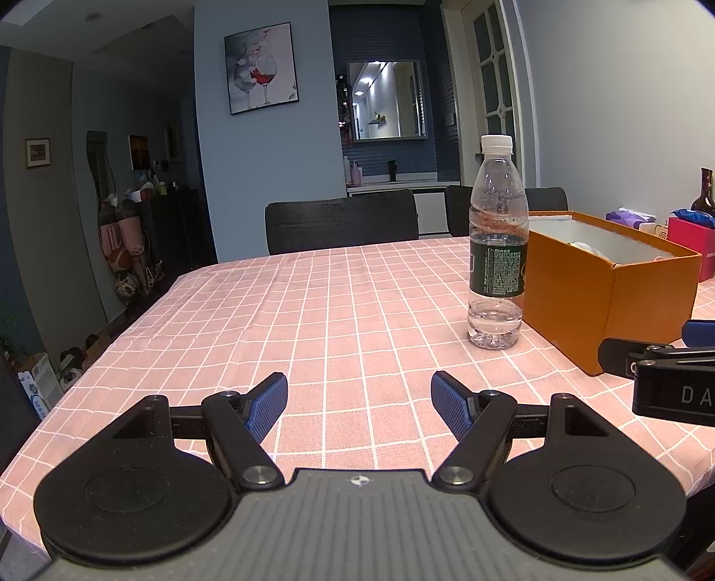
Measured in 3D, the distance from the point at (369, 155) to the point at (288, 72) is 1.00 metres.
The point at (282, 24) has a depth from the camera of 1.57 metres.
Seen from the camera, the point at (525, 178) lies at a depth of 1.35 metres.
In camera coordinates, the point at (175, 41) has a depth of 2.09 metres.
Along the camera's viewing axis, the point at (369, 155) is 2.53 metres out.
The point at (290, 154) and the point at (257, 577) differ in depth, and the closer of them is the point at (257, 577).
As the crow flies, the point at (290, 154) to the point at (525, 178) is 1.39 metres.
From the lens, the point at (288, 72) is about 1.72 metres away.
